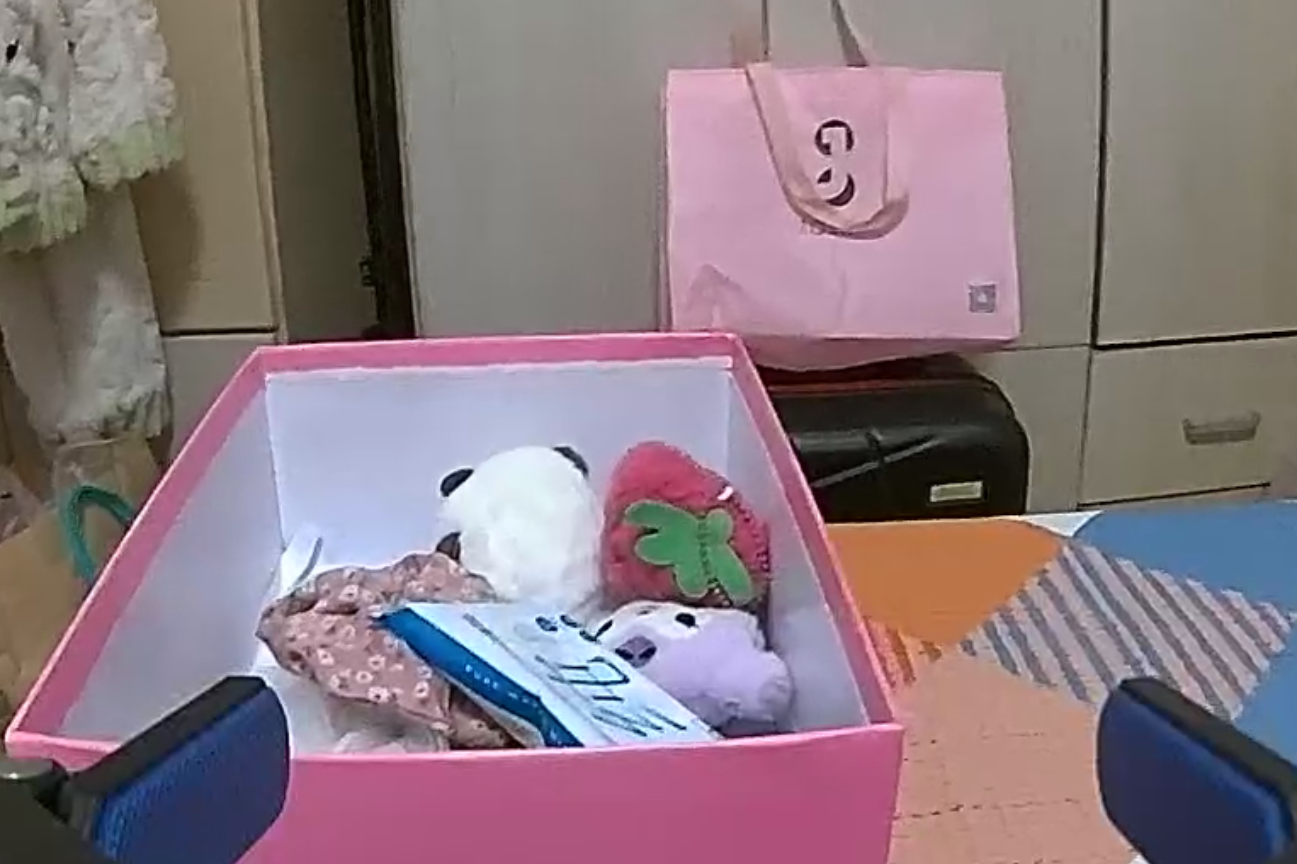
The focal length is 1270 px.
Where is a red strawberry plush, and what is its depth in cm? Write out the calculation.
Position in the image: (679, 519)
Edge pixels: (681, 606), (693, 457)
Span in pixels = sqrt((693 - 681)^2 + (606 - 457)^2) = 149 px
Actual span ≈ 5.3 cm
Distance = focal length * actual span / span in pixels = 1270 * 5.3 / 149 = 45.2 cm
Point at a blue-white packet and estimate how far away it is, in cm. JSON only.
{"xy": [548, 681], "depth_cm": 36.2}
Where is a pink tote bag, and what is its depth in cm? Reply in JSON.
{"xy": [837, 221], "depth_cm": 110.4}
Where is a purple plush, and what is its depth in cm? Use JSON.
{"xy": [718, 664], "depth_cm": 41.3}
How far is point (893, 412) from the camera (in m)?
1.095
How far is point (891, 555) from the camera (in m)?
0.569
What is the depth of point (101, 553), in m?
1.120
